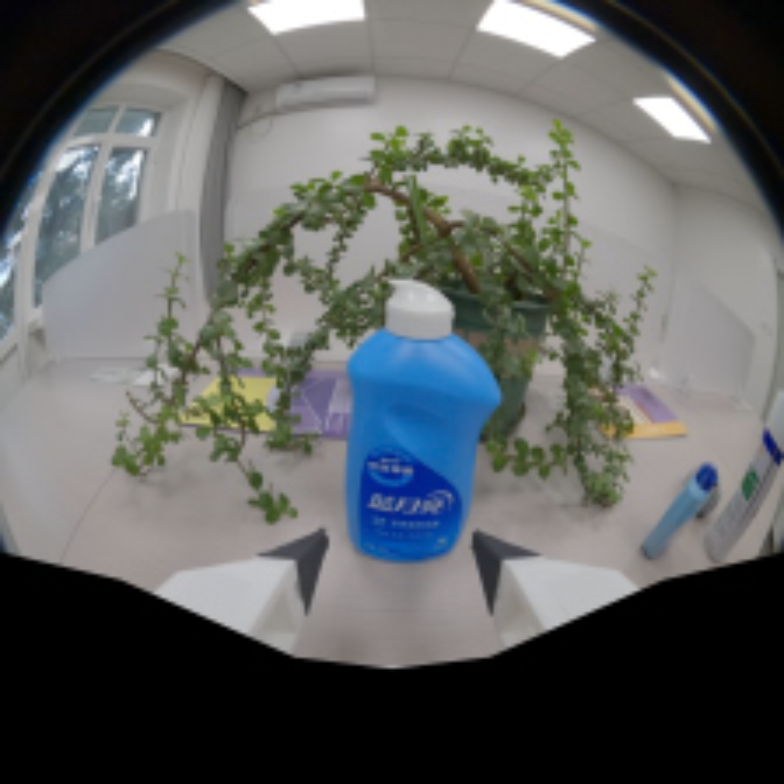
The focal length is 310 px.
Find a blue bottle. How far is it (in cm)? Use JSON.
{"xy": [421, 397], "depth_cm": 14.0}
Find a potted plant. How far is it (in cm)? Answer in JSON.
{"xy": [498, 306], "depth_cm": 20.8}
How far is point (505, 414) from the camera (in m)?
0.332
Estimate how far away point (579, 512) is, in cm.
25.1
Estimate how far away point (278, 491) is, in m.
0.266
